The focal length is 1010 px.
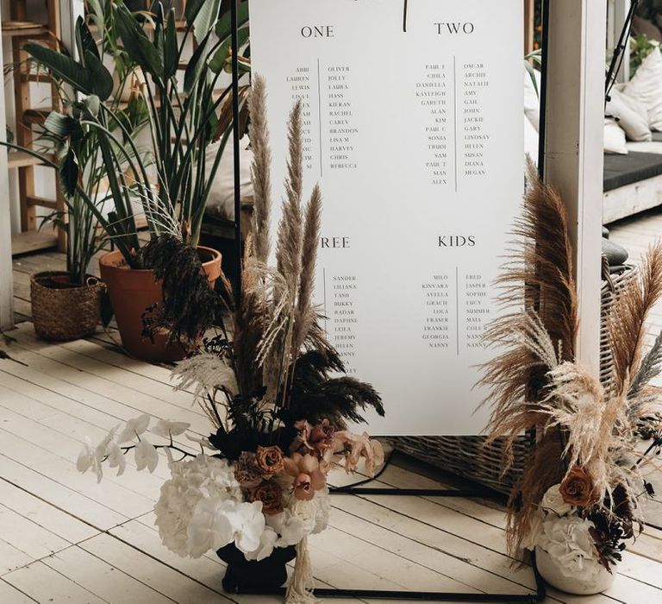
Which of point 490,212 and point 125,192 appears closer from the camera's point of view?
point 490,212

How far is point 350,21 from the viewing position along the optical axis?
232 centimetres

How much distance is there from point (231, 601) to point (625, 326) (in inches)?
42.0

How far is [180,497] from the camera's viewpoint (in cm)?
207

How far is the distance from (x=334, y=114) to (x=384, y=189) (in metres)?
0.21

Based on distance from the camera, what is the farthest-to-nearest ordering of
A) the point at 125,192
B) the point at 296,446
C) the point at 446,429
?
the point at 125,192
the point at 446,429
the point at 296,446

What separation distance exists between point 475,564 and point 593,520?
358 mm

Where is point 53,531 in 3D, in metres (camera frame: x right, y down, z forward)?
(-0.72, 0.59, 2.61)

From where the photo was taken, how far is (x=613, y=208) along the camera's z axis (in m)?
5.79

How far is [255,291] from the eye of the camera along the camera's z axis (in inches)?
82.2

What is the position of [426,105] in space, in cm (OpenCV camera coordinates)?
(22, -46, 235)

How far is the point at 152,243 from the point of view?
210 centimetres

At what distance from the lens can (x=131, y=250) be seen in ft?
12.7

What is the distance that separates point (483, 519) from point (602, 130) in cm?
105

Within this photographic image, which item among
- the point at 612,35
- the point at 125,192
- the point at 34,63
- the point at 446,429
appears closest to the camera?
the point at 446,429

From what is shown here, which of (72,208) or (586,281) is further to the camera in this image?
(72,208)

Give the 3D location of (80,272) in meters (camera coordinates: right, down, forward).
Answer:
(-1.02, -0.12, 4.10)

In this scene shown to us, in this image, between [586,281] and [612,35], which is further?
[612,35]

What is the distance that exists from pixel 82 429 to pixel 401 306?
1338mm

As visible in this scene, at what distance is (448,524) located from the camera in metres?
2.60

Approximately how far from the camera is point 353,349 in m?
2.45

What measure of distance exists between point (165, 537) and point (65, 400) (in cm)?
152

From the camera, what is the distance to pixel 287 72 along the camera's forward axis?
7.69 ft
